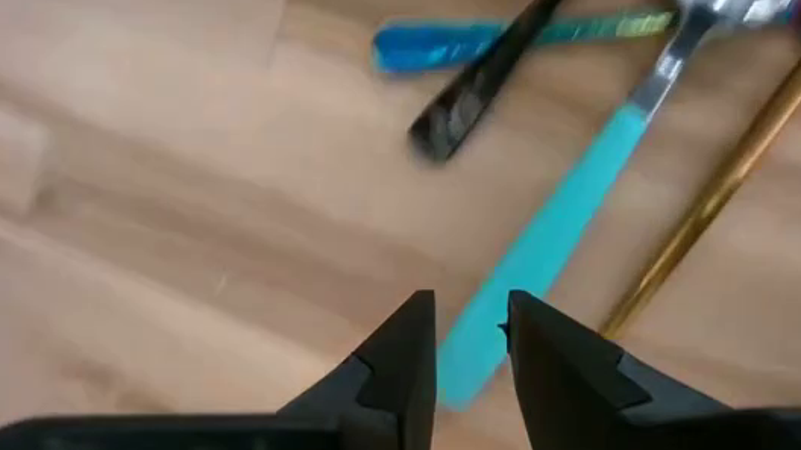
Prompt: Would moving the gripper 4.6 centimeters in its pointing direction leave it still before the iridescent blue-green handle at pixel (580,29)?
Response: yes

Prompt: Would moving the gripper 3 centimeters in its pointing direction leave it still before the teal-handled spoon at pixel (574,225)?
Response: yes

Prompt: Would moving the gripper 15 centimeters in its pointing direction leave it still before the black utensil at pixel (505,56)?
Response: no

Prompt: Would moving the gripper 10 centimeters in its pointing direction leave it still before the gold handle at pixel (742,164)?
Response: no

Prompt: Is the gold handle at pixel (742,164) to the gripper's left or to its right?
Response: right

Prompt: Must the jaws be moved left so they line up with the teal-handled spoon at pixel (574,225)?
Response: no

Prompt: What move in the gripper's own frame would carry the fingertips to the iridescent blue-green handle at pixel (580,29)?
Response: 3.5 centimeters right, then 5.9 centimeters up, then 6.8 centimeters forward

